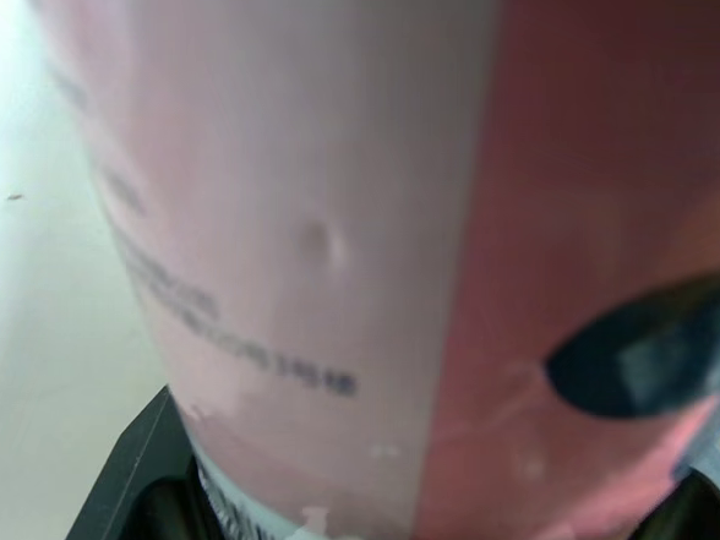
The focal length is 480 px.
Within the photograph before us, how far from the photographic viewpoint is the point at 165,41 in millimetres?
43

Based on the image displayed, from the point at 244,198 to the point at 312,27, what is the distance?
16 mm

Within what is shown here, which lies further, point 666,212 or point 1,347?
point 1,347

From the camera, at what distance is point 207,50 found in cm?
4.2

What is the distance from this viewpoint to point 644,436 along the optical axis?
5.4cm

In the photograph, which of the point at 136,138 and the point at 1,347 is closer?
the point at 136,138

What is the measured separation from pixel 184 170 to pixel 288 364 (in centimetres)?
2.2

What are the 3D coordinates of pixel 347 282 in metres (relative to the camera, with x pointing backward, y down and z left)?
(-0.046, 0.001, 0.001)

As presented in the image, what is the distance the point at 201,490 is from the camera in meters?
0.063

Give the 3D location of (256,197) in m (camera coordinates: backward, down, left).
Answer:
(-0.045, -0.007, 0.010)

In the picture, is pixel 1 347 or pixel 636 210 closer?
pixel 636 210

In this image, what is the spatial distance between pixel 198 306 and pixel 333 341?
0.59 inches

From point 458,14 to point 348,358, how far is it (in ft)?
0.105

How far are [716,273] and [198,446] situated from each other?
2.46 inches

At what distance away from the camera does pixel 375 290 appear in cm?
4.6

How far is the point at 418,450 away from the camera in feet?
0.164

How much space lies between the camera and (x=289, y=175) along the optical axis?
4.3cm

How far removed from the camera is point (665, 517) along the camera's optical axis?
0.064m

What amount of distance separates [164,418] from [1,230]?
93 mm

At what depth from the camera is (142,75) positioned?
1.78 inches

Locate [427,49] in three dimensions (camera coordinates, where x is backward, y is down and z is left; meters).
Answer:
(-0.039, -0.018, -0.006)
